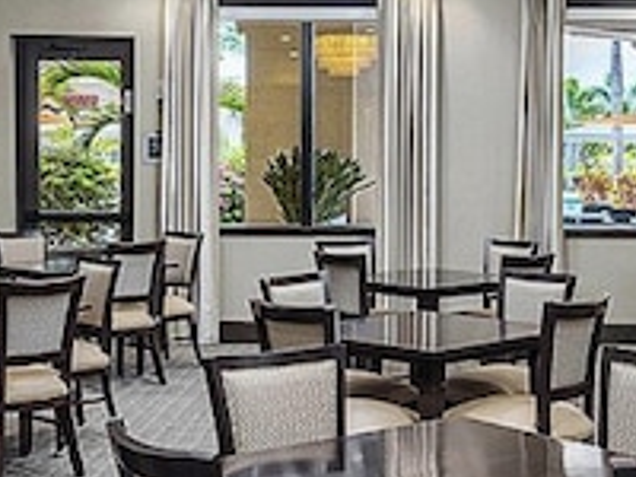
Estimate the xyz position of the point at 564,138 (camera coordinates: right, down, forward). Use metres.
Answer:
(2.02, -0.82, 10.25)

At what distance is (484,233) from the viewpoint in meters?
10.2

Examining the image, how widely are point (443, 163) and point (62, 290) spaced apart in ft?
15.6

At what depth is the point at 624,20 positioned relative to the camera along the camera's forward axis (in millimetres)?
10199

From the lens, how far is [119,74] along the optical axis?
10.4 meters

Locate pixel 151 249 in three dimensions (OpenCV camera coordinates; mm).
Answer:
(-1091, 69, 8509)

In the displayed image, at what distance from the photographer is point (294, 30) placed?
1071 cm

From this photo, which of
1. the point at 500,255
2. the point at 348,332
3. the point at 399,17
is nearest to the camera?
the point at 348,332

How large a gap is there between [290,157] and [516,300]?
4601mm

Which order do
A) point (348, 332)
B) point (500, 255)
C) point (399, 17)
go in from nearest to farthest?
point (348, 332)
point (500, 255)
point (399, 17)

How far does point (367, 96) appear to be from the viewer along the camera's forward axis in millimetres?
10688

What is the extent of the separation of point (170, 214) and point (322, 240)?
1.25 m

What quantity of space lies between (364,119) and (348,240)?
3.48 ft

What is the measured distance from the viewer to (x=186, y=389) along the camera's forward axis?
8.58 meters

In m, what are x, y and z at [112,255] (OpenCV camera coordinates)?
(-1.26, 0.10, 8.03)

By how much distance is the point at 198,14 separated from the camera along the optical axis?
1012 centimetres

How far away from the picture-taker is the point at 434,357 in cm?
500

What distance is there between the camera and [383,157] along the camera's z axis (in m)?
10.2

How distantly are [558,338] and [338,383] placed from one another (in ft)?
4.19

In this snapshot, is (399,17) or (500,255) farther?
(399,17)

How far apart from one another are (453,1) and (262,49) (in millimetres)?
1689

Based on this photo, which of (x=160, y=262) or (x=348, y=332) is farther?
(x=160, y=262)
